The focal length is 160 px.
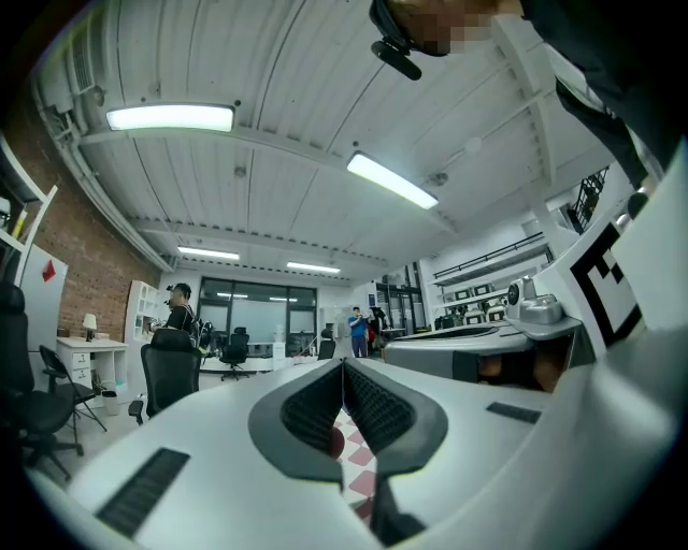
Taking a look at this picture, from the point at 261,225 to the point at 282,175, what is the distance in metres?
1.175

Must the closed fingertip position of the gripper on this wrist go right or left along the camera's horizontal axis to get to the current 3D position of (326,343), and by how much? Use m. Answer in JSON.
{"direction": "left", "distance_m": 0.301}

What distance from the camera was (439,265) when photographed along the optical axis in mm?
7261

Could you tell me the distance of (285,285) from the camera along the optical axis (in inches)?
204.12

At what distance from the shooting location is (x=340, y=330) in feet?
15.830

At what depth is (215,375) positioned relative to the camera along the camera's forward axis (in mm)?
3067

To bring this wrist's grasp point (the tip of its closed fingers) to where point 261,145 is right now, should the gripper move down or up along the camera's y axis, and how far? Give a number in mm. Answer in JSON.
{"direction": "up", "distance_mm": 1210}

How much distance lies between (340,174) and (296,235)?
69.53 inches

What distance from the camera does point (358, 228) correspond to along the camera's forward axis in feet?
9.609

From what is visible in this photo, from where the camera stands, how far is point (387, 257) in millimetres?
4149

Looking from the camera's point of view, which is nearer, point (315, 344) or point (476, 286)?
point (476, 286)

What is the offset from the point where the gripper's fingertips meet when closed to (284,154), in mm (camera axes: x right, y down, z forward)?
(-547, -1181, 1112)

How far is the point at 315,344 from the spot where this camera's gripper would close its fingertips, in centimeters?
543.3

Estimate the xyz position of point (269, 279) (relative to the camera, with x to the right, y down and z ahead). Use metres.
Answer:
(-2.332, 0.067, 4.837)

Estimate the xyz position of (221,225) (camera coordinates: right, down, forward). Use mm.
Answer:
(-2188, -951, 2453)

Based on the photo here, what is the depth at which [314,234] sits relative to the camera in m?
3.056

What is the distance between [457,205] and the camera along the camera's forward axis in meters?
2.245

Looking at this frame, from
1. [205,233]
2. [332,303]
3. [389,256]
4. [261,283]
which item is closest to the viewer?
[205,233]

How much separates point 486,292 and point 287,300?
5078 mm

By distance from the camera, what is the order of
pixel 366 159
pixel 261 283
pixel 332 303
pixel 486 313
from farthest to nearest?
pixel 332 303, pixel 261 283, pixel 486 313, pixel 366 159

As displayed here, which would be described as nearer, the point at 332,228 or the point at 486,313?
the point at 486,313

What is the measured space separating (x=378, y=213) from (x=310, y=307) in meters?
3.953

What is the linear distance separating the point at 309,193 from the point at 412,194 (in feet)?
4.434

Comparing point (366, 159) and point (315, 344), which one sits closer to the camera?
point (366, 159)

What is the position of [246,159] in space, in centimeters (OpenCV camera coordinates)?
(-109.9, -134.5, 144.2)

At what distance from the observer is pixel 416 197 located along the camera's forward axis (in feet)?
5.540

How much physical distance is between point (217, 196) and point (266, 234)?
45.88 inches
